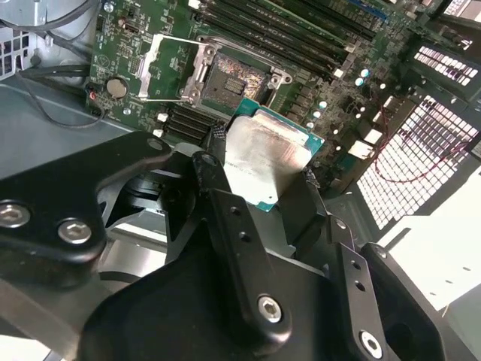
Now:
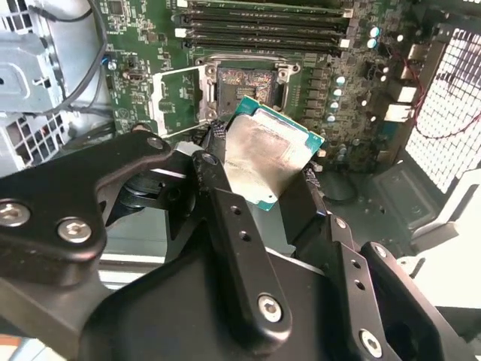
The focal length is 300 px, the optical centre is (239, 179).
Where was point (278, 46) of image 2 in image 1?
[279, 53]
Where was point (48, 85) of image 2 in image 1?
[37, 0]
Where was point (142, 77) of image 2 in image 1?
[138, 31]
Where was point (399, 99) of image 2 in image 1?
[365, 138]
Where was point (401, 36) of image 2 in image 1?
[384, 85]
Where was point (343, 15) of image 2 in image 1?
[346, 48]
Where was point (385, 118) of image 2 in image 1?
[349, 151]
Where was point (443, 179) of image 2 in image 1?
[382, 217]
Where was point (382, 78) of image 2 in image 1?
[357, 115]
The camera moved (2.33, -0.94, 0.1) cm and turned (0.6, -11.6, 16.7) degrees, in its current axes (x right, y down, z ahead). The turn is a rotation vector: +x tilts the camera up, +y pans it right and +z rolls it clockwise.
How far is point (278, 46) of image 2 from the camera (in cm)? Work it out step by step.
In image 1: (279, 53)
Lens distortion: small
Without the rotation = (279, 53) rotated by (-0.6, 11.6, -16.7) degrees = (303, 37)
Parallax in x = 303 - 278 = 25 px
Pixels from centre = 303 - 239 = 64 px
Depth = (focal length * move right - pixels from centre * move ahead) / parallax = (300 * 2.33 - 64 * 0.1) / 25 = (699 - 6.4) / 25 = 692.6 / 25 = 27.7 cm
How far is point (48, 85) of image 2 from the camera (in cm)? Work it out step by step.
In image 1: (37, 0)
Lens distortion: small
Without the rotation = (37, 0) rotated by (-0.6, 11.6, -16.7) degrees = (80, 74)
Parallax in x = 80 - 48 = 32 px
Pixels from centre = 80 - 239 = -159 px
Depth = (focal length * move right - pixels from centre * move ahead) / parallax = (300 * 2.33 - (-159) * 0.1) / 32 = (699 - (-15.9)) / 32 = 714.9 / 32 = 22.3 cm
